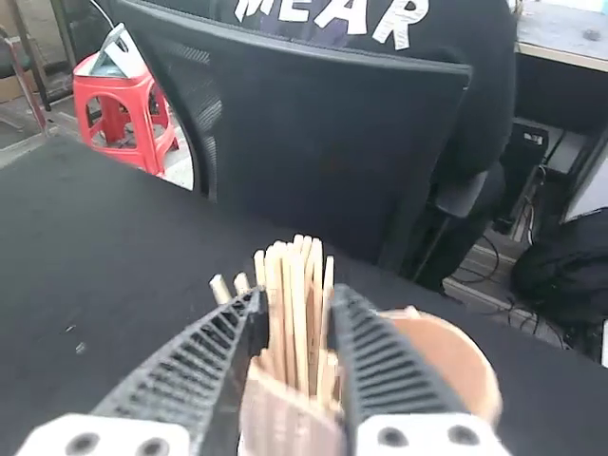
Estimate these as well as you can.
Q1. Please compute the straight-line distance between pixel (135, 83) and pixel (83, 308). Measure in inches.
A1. ~47.8 inches

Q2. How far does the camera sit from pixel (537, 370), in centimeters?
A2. It's 41.0 centimeters away.

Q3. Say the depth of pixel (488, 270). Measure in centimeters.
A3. Depth: 136.1 centimeters.

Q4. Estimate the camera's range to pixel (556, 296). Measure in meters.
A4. 1.195 meters.

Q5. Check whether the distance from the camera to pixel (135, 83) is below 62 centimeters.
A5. No.

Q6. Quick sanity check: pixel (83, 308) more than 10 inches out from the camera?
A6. Yes.

